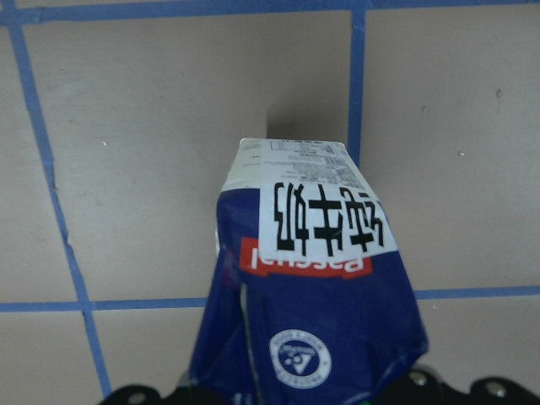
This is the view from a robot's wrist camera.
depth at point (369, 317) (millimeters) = 118
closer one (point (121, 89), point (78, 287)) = point (121, 89)
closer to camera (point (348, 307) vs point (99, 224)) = point (348, 307)
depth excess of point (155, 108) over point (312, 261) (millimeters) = 158
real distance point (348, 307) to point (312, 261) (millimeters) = 20
